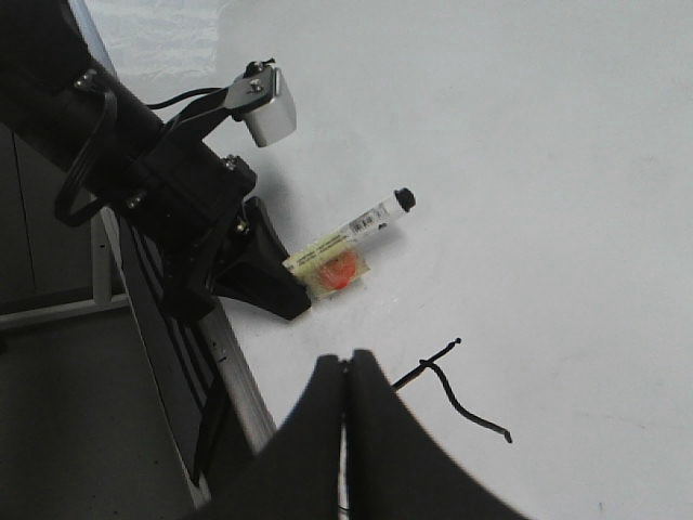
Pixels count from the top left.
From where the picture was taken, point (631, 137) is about 0.317 m away.
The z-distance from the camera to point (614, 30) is 0.348 m.
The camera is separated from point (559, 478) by 0.270 m.
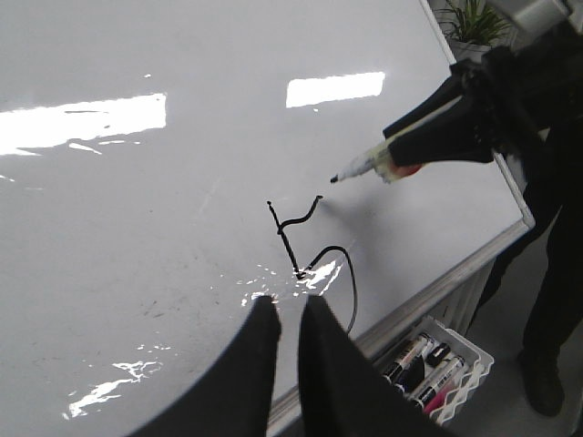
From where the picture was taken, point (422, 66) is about 0.563 m away.
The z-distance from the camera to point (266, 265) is 0.327 m.
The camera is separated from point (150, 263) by 0.274 m.
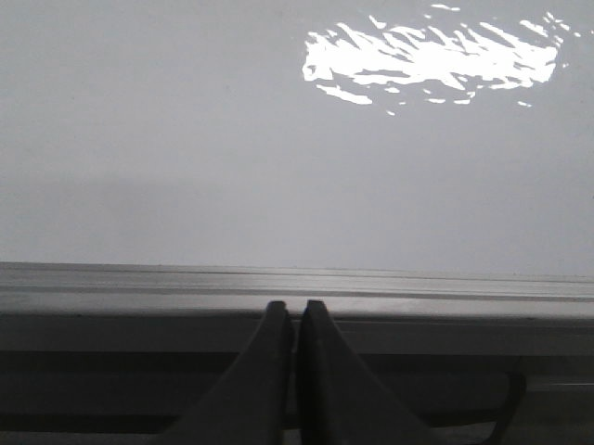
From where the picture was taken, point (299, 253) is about 0.191 m away.
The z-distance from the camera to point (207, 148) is 0.199 m.
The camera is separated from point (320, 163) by 0.199 m.
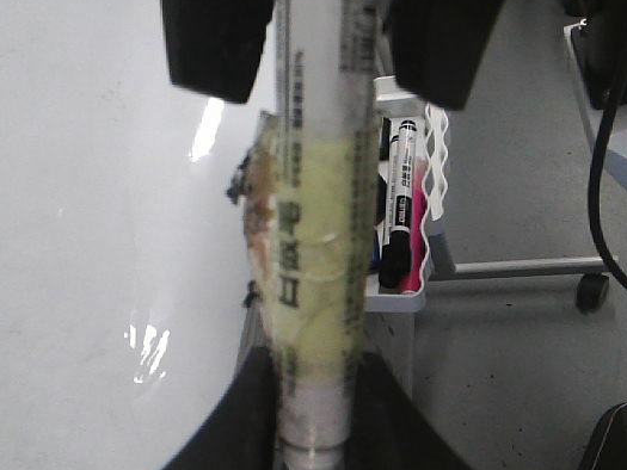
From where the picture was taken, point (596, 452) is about 0.918 m away.
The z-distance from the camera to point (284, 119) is 0.085 m.
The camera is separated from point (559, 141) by 1.434 m.
